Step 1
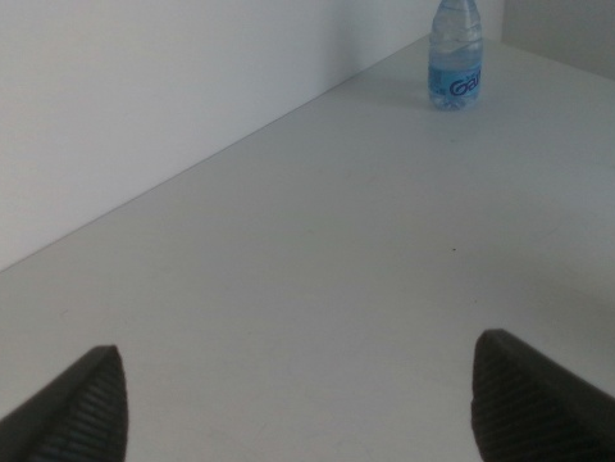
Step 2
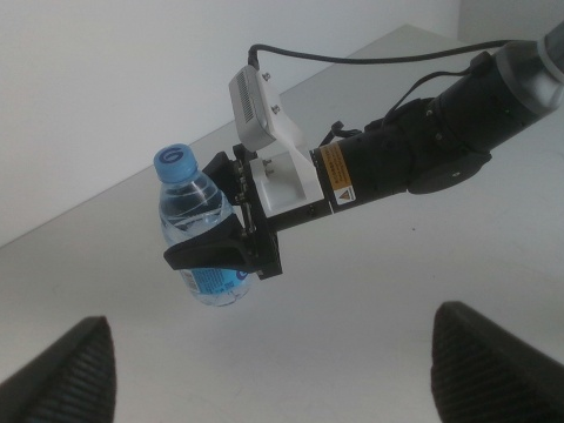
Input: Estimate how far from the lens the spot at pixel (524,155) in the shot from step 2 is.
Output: The distance from the camera to the spot at pixel (524,155) in the shot from step 2 is 25.5 inches.
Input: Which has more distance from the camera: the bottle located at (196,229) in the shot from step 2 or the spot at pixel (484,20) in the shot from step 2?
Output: Depth comparison of the spot at pixel (484,20) in the shot from step 2 and the bottle located at (196,229) in the shot from step 2: the farther is the spot at pixel (484,20) in the shot from step 2.
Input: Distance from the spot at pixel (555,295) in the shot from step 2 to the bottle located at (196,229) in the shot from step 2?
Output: A string stretched from the bottle located at (196,229) in the shot from step 2 to the spot at pixel (555,295) in the shot from step 2 would measure 13.3 inches.
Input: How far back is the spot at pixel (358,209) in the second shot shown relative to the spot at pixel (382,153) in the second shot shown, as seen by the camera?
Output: The spot at pixel (358,209) in the second shot shown is farther from the camera than the spot at pixel (382,153) in the second shot shown by 8.9 inches.
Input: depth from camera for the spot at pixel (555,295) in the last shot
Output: The distance between the lens and the spot at pixel (555,295) in the last shot is 19.9 inches.
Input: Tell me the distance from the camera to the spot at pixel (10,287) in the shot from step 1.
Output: From the lens, the spot at pixel (10,287) in the shot from step 1 is about 25.3 inches away.
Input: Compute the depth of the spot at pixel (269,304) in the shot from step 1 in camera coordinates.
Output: The depth of the spot at pixel (269,304) in the shot from step 1 is 22.5 inches.
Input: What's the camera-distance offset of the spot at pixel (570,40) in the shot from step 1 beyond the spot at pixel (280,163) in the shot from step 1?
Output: The depth offset of the spot at pixel (570,40) in the shot from step 1 relative to the spot at pixel (280,163) in the shot from step 1 is 10.3 inches.
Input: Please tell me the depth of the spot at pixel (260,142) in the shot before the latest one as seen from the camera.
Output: The depth at the spot at pixel (260,142) in the shot before the latest one is 30.4 inches.
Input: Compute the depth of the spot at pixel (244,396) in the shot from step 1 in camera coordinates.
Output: Along the camera's viewing axis, the spot at pixel (244,396) in the shot from step 1 is 19.8 inches out.
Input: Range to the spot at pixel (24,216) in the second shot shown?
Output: The distance from the camera to the spot at pixel (24,216) in the second shot shown is 26.1 inches.
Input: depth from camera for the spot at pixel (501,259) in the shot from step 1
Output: The range from the camera to the spot at pixel (501,259) in the shot from step 1 is 22.4 inches.
